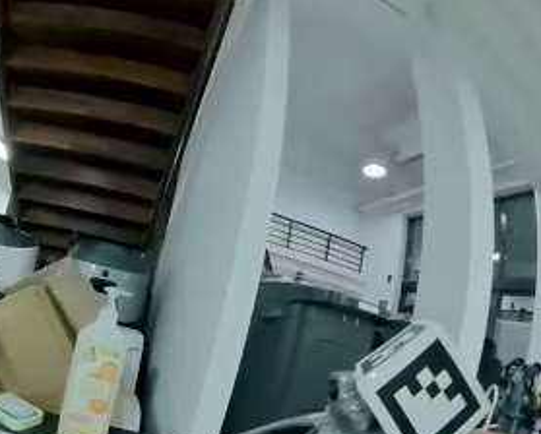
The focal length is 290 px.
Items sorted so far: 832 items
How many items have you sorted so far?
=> I have sorted 832 items so far.
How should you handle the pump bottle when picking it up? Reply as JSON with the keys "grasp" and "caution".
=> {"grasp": "close around the sides of the bottle's body and keep it upright", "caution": "avoid pressing the pump on top, and don't squeeze too hard"}
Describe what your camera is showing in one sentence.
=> An indoor space with the underside of a wooden staircase on the left, a pump bottle and a cardboard box below it, white pillars, a large dark bin, and a white block with a black-and-white square marker in front.
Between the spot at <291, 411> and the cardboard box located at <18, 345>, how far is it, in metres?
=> ~0.94 meters
